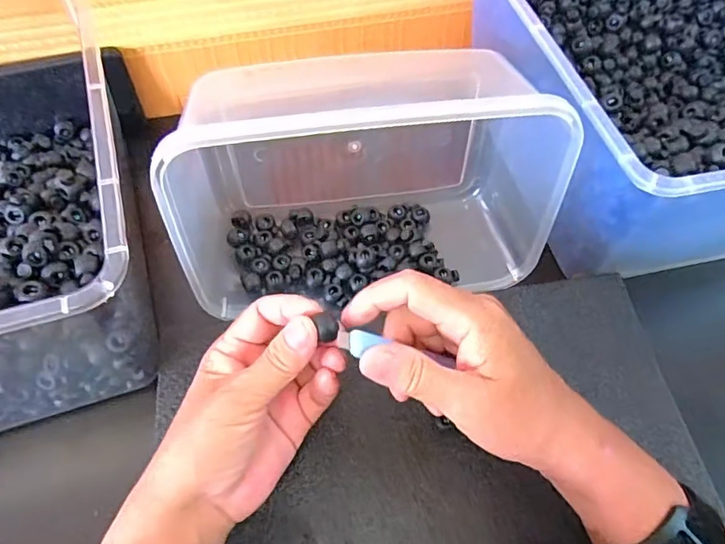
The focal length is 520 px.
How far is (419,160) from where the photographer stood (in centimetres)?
40.1

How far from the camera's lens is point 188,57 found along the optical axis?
0.458 m

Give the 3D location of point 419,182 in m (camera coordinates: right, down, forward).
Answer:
(0.046, -0.072, 0.415)

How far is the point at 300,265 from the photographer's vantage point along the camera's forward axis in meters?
0.387

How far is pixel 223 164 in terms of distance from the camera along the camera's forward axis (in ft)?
1.243

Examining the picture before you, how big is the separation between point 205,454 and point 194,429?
1.4cm

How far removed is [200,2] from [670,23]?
0.388 meters

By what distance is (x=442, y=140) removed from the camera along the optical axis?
389mm

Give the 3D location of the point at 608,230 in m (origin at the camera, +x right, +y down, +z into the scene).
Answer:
(0.161, -0.027, 0.339)

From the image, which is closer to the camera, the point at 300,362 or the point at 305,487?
the point at 300,362

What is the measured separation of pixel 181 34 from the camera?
0.440m

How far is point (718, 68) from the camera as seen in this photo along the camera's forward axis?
1.390 ft

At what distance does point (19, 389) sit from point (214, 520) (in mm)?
144

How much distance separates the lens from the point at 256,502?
274 millimetres

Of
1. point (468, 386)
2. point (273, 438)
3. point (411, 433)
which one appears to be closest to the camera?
point (468, 386)

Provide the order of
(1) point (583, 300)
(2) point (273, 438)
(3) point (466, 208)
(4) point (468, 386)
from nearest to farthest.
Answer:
(4) point (468, 386) < (2) point (273, 438) < (1) point (583, 300) < (3) point (466, 208)

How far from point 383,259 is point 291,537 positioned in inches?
7.70

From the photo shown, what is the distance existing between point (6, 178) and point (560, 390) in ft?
1.300

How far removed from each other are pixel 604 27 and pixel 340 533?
423 millimetres

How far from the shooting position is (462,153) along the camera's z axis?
1.307 feet

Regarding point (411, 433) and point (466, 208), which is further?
point (466, 208)

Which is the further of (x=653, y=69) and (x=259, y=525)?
(x=653, y=69)

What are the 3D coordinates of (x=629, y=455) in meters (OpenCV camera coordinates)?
(0.131, 0.090, 0.253)
